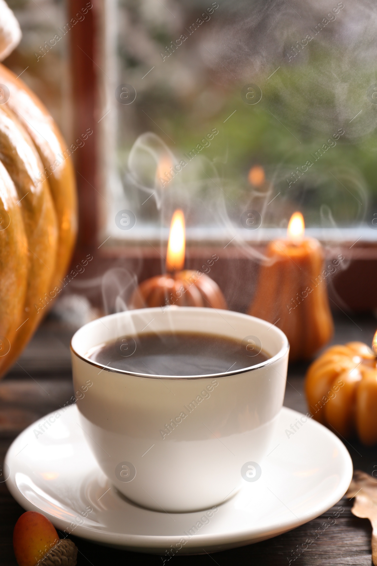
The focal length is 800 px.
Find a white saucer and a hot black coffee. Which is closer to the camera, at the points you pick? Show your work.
White saucer: pixel (144, 530), depth ≈ 31.7 cm
Hot black coffee: pixel (179, 354), depth ≈ 35.3 cm
Depths: 31.7 < 35.3
Answer: white saucer
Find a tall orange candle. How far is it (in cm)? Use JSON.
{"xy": [295, 291], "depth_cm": 47.9}
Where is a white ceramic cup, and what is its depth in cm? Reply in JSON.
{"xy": [180, 411], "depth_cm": 31.2}
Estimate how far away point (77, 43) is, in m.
0.535
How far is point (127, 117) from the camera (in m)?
0.567
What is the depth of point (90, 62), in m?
0.542
